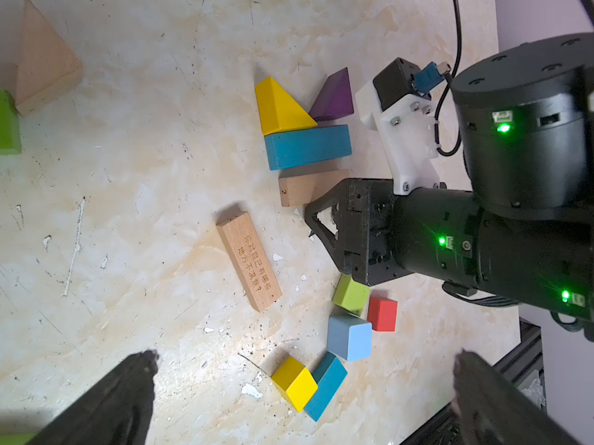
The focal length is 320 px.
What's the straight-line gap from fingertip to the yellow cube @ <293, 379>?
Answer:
around 19.8 centimeters
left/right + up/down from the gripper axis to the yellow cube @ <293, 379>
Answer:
left 0.4 centimeters; down 16.4 centimeters
